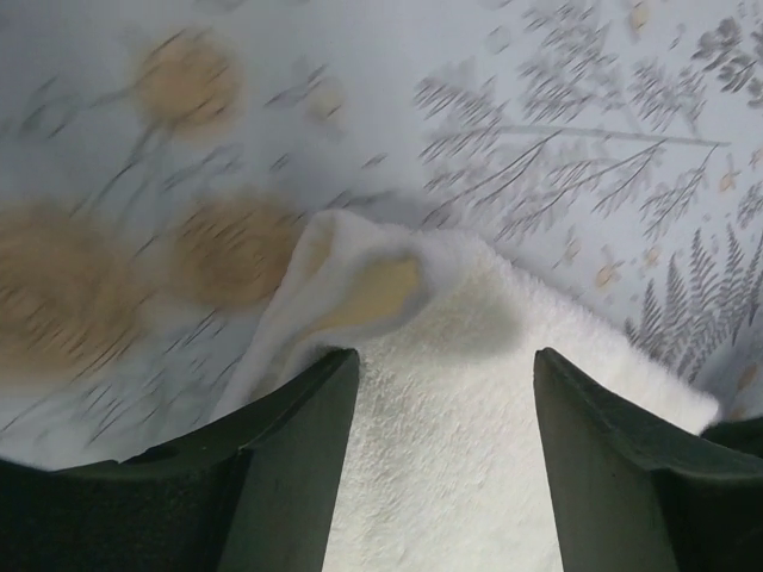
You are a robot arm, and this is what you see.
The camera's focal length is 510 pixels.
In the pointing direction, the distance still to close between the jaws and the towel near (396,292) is 0.4 inches.
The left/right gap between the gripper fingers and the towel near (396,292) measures 0.5 inches left.
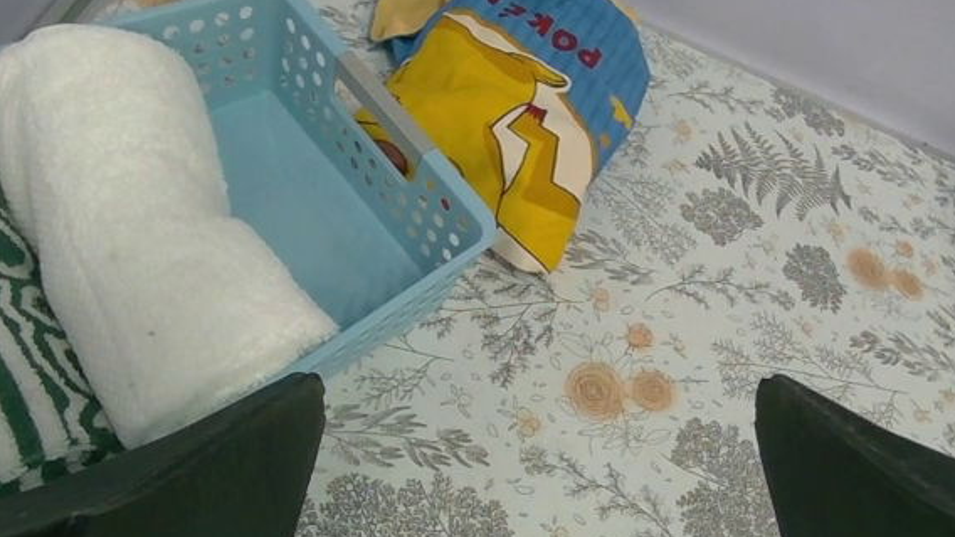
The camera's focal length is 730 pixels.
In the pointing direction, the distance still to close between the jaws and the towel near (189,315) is 4.1 inches.
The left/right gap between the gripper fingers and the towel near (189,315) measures 5.8 inches left.
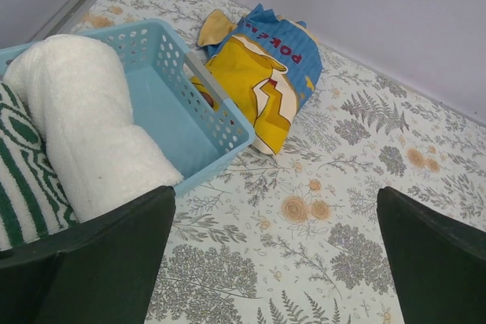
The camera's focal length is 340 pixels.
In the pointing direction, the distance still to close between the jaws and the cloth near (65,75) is 7.3 inches.
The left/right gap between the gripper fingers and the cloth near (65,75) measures 8.3 inches left.
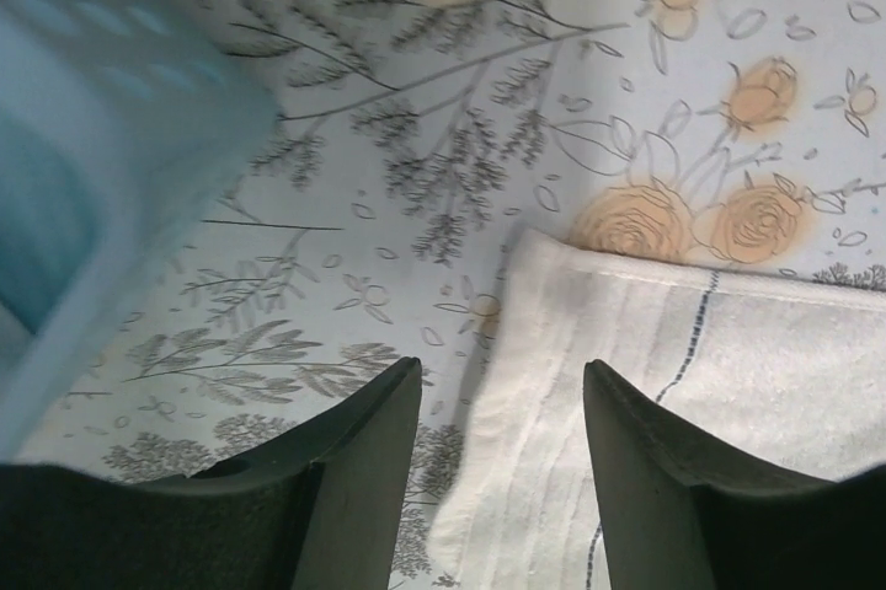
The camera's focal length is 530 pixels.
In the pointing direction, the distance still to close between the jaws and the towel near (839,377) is 1.0 inches.
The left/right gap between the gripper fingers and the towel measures 5.0 inches right.
